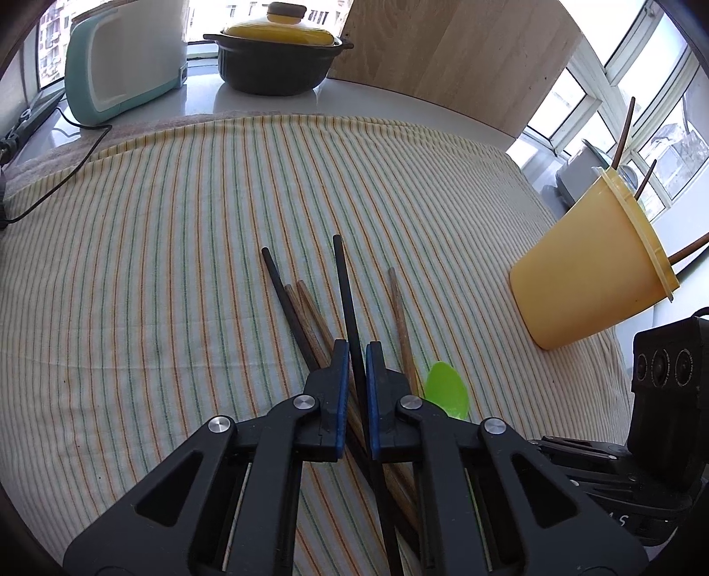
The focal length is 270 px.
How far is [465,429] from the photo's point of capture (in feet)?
0.24

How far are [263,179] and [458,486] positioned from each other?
0.20m

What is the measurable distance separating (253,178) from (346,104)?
8.27 inches

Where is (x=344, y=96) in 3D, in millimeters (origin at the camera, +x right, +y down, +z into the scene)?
(-15, -257, 319)

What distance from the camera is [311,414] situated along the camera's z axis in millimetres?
76

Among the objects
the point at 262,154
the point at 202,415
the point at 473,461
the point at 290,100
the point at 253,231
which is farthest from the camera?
the point at 290,100

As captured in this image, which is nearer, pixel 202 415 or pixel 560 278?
pixel 202 415

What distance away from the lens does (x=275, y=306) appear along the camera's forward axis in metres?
0.14

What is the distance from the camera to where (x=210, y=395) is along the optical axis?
0.11 metres

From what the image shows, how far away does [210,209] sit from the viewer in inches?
6.15

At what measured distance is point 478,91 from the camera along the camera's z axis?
42.6cm

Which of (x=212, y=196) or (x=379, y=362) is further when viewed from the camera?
(x=212, y=196)

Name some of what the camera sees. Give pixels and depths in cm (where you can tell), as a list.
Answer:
- yellow cup (594, 266)
- striped cloth (177, 231): 14.1 cm
- yellow lid (279, 32)
- black cable (72, 173)
- black chopstick (344, 284): 16.0 cm
- wooden board (443, 49)

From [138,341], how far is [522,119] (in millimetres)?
813

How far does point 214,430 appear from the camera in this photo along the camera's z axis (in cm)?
6.3

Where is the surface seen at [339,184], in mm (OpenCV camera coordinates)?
(-12, -76, 207)

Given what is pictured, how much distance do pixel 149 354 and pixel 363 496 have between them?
0.13 meters

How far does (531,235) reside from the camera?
0.29m
